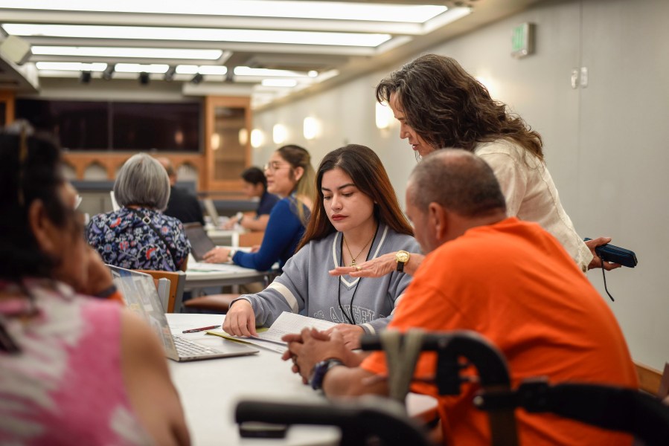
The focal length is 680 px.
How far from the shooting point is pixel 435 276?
1320mm

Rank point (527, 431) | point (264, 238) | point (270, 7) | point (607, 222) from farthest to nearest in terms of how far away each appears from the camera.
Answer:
point (270, 7) > point (607, 222) > point (264, 238) > point (527, 431)

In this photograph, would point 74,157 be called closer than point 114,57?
No

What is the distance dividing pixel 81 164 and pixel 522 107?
6.95 m

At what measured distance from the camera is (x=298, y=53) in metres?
7.41

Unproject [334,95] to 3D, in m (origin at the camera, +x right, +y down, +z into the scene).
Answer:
(0.00, -2.01, 10.66)

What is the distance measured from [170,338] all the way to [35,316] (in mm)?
854

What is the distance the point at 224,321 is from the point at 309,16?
166 inches

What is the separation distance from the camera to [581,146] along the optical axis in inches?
195

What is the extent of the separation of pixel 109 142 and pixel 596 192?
764cm

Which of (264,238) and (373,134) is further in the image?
(373,134)

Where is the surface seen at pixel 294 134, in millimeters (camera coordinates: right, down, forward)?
(-770, -1690, 12945)

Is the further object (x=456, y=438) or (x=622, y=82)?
(x=622, y=82)

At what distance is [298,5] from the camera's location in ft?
17.9

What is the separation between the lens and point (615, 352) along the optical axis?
1.33m

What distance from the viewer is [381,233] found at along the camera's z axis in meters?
2.44

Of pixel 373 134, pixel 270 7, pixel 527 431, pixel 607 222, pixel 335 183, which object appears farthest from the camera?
pixel 373 134

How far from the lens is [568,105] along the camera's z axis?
16.7 ft

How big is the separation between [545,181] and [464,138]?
0.29m

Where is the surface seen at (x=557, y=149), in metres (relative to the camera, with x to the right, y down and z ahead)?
(1.74, -0.58, 5.26)

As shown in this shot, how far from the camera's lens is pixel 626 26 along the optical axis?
4.45 meters

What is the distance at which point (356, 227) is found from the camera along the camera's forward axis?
2.42 meters

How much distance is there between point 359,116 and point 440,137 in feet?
24.7
